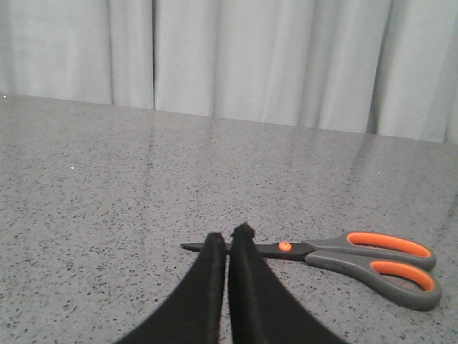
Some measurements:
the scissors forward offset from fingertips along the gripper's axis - 13 cm
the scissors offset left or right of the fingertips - right 9 cm
